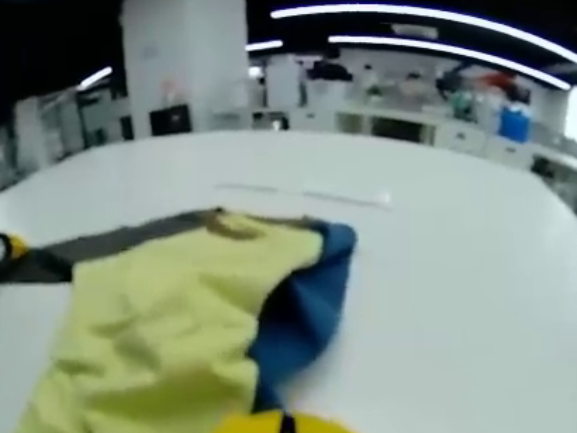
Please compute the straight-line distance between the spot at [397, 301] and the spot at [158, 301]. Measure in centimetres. That's roughly 18.0 centimetres.
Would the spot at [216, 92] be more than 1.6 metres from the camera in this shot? Yes
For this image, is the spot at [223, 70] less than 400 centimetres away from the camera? Yes
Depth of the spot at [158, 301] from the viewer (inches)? It's about 7.0 inches away.
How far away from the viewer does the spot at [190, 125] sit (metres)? Roughly 2.559 metres.
